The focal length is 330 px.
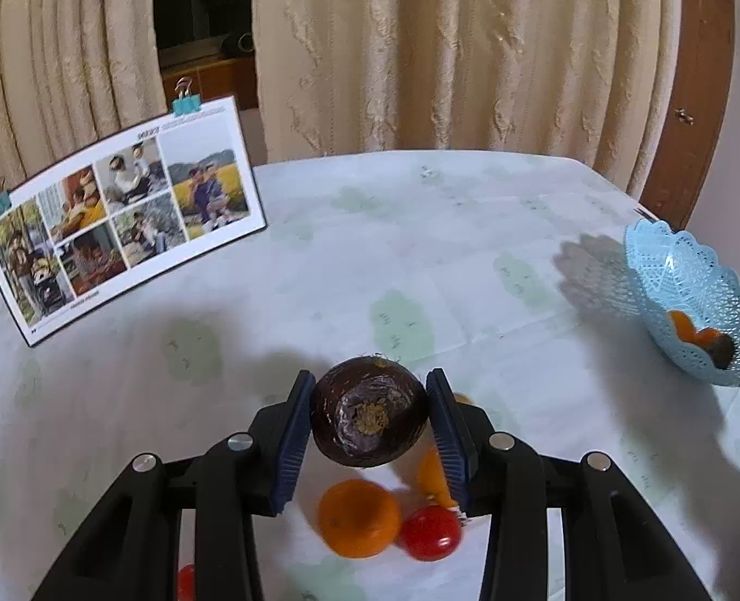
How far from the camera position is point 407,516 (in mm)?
144

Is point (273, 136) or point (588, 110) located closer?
point (273, 136)

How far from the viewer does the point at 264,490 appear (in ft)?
0.212

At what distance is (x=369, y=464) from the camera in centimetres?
10.6

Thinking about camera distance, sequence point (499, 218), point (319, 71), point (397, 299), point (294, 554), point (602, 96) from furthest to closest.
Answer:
point (602, 96)
point (319, 71)
point (499, 218)
point (397, 299)
point (294, 554)

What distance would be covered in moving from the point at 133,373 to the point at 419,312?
221 mm

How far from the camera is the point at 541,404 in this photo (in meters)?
0.187

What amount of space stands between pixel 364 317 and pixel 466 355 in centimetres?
7.8

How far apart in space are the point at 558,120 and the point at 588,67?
20.0cm

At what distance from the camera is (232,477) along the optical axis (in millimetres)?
63

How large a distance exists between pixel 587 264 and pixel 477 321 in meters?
0.165

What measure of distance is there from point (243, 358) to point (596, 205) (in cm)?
49.2

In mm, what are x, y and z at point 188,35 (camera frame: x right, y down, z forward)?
(-427, -616, 505)

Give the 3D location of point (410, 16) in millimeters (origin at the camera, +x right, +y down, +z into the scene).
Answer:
(80, -550, 468)

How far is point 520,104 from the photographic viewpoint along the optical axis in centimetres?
68.4

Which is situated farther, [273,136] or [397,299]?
[273,136]

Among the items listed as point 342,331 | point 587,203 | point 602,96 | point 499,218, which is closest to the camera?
point 342,331

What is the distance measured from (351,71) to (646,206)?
163.8 centimetres

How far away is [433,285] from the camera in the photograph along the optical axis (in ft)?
0.877

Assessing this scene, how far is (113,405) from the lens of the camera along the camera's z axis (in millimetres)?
175

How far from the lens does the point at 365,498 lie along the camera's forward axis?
125 mm

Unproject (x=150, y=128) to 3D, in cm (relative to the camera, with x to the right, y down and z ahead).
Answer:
(-19.5, -15.1, 21.9)

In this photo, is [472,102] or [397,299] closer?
[397,299]
